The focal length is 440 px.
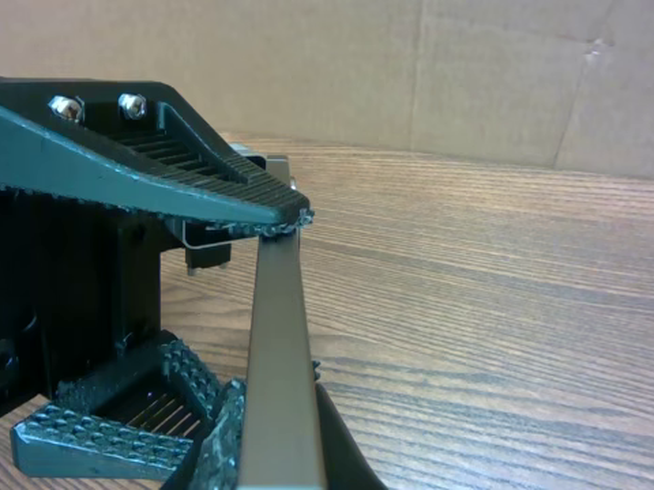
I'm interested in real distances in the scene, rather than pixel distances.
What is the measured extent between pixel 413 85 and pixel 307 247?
0.662 feet

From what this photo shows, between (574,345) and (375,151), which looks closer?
(574,345)

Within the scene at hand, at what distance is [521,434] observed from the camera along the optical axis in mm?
281

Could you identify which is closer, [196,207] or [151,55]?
[196,207]

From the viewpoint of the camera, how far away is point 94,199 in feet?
0.30

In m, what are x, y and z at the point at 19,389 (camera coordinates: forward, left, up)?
(0.143, 0.107, -0.050)

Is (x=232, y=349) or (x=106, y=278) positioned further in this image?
(x=232, y=349)

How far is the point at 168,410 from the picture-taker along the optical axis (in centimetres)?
15.3

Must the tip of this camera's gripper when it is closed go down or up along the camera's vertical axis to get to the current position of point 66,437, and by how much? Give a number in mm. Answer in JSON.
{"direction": "down", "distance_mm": 23}

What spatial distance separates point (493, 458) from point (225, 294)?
0.763 ft

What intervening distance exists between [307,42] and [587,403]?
403mm

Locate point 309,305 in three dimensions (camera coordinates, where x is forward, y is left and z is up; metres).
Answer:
(0.365, 0.015, -0.050)

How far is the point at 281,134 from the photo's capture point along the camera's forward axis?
0.56 m

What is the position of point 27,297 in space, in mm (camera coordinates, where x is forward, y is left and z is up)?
(122, 88, -15)

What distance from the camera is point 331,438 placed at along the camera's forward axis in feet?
0.22

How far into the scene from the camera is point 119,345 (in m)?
0.16

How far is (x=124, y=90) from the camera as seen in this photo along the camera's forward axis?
0.396ft

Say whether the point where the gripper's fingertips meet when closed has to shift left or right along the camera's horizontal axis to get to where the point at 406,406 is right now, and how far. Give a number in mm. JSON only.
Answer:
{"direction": "right", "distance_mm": 61}

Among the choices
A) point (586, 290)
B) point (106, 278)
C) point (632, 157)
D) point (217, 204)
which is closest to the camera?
point (217, 204)

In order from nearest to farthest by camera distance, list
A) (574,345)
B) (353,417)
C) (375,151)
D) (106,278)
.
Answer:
(106,278) → (353,417) → (574,345) → (375,151)

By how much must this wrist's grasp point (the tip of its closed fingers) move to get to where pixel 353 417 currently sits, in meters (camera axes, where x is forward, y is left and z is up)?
(0.201, -0.026, -0.080)

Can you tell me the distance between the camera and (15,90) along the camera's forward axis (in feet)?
0.31

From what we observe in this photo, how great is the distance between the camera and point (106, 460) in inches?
4.87

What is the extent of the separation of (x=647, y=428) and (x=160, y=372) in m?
0.29

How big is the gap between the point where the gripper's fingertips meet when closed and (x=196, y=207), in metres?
0.05

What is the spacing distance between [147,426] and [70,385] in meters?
0.03

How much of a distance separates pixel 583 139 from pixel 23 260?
0.47 meters
